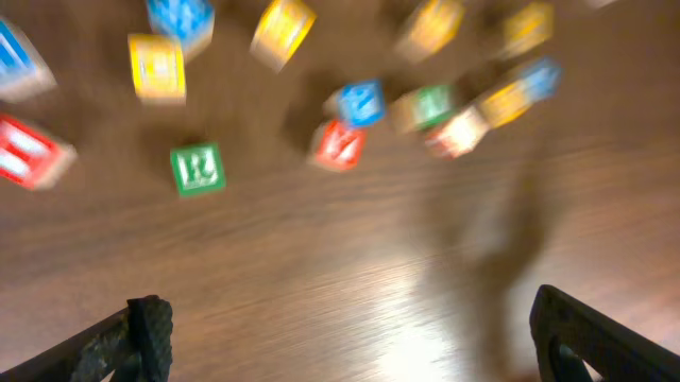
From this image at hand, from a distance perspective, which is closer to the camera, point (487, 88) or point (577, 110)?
point (487, 88)

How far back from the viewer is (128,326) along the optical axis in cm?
7.5

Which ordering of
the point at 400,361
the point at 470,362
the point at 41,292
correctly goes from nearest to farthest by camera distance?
the point at 41,292, the point at 400,361, the point at 470,362

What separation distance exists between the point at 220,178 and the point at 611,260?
55.2 cm

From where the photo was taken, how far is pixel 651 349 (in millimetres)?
62

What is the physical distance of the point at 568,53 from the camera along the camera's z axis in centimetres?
46.6

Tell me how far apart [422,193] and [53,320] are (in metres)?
0.334

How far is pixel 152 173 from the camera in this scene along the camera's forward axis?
273 millimetres

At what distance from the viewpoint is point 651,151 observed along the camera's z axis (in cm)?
54.0

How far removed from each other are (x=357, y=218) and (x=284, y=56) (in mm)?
163

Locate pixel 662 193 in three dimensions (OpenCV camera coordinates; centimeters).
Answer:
(52.0, 0.2, 55.0)

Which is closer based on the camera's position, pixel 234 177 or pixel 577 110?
pixel 234 177

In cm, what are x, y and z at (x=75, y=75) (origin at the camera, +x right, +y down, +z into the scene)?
(-19.7, -8.7, 25.4)

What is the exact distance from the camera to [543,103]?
44.5 centimetres

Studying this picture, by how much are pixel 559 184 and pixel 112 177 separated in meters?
0.505

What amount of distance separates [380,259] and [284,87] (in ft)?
0.629

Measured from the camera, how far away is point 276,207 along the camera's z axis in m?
0.311

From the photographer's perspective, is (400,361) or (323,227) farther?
(400,361)

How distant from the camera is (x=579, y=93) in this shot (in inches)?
18.64

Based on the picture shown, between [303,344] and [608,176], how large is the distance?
488 millimetres

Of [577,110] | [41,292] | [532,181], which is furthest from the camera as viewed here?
[577,110]

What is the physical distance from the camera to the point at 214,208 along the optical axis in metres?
0.291

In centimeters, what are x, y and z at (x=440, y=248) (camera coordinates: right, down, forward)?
(11.1, 6.2, 38.0)
